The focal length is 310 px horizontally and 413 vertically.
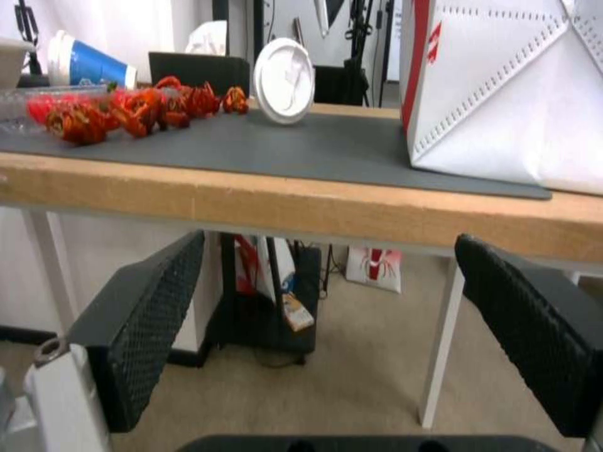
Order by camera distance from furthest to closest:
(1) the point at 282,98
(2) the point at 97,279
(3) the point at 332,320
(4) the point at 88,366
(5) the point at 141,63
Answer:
(3) the point at 332,320
(2) the point at 97,279
(5) the point at 141,63
(1) the point at 282,98
(4) the point at 88,366

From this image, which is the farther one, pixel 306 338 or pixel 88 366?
pixel 306 338

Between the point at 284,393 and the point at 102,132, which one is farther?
the point at 284,393

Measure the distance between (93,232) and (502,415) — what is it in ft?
4.883

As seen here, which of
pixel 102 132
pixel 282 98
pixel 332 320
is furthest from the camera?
pixel 332 320

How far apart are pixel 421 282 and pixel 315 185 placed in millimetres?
1688

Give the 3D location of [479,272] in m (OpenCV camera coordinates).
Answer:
(0.062, 0.011, 0.105)

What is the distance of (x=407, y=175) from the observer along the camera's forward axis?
0.258 m

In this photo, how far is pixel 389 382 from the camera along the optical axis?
1.192 m

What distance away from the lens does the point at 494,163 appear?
0.822 feet

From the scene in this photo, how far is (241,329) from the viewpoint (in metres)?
1.275

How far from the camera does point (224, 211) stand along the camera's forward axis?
0.729 feet

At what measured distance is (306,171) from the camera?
0.832 feet

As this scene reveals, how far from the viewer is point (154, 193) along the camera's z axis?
22.5 centimetres

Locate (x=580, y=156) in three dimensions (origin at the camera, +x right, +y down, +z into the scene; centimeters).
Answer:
(21.6, -4.3, 23.4)

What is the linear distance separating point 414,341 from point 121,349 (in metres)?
1.462

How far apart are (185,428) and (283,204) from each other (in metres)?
1.006

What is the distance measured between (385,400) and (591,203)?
1036 millimetres

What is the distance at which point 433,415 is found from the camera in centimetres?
104.7

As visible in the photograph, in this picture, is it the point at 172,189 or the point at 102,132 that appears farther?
the point at 102,132

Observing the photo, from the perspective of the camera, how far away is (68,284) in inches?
43.00

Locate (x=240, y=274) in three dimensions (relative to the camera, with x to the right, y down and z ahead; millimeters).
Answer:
(-281, 154, 1409)

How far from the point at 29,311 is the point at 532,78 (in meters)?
1.638
